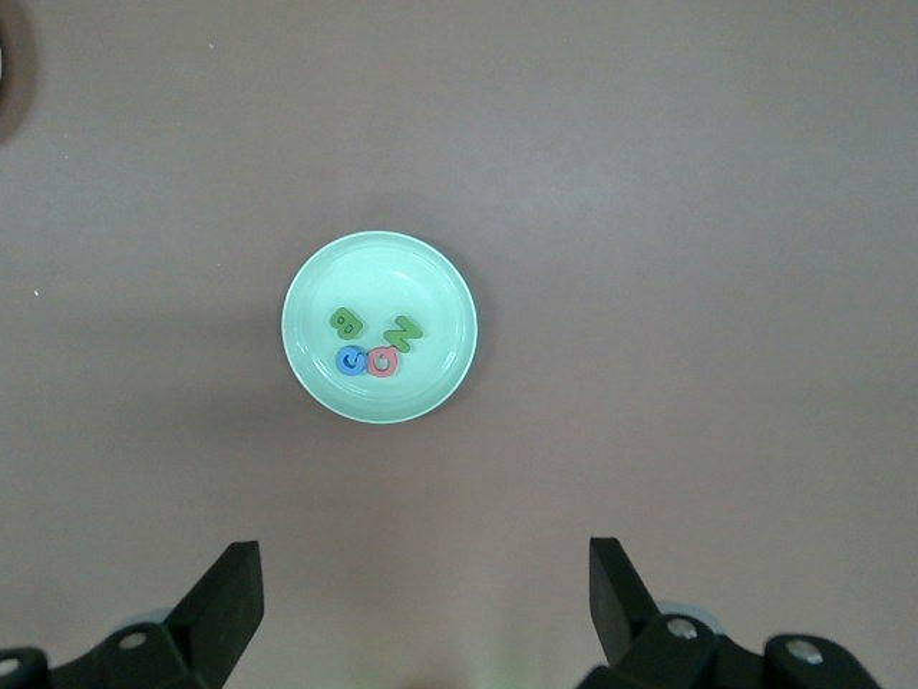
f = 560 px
<question>Give me the width of the green plate at column 377, row 322, please. [inches]</question>
<answer>~7.8 inches.</answer>
<question>Checking: how far is the green plate at column 377, row 322 from my camera right now? [inches]</question>
<answer>~22.9 inches.</answer>
